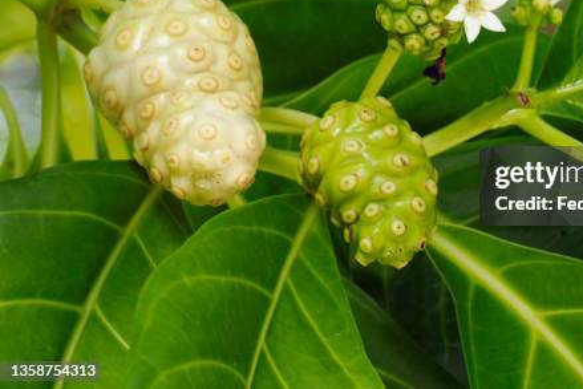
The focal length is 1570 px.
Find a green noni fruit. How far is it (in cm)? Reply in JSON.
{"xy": [372, 179], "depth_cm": 49.4}
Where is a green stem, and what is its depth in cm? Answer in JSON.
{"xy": [49, 94], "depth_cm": 55.4}
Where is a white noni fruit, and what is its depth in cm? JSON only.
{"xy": [181, 90], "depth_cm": 49.1}
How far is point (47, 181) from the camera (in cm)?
52.7
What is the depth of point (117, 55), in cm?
50.6
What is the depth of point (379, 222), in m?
0.49
